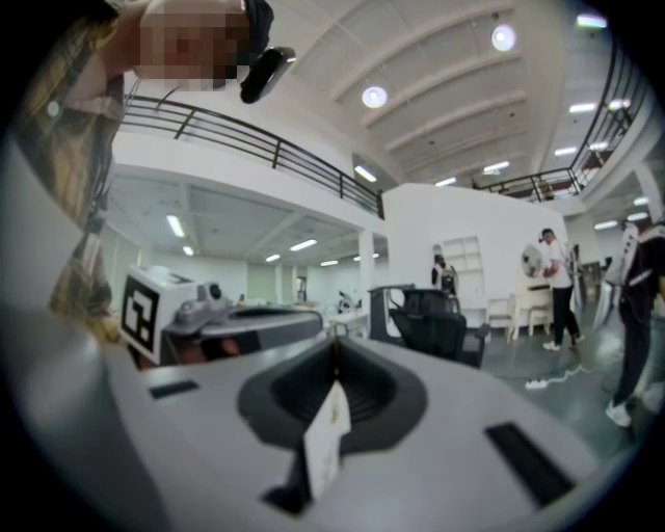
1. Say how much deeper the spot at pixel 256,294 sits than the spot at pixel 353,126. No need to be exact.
around 2.3 metres
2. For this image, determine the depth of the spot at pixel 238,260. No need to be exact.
around 5.8 metres
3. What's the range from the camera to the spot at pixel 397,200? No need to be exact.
around 3.6 metres
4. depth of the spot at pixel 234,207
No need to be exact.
around 2.5 metres
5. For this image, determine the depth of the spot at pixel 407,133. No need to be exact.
around 4.1 metres
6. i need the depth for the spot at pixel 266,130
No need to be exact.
around 2.2 metres
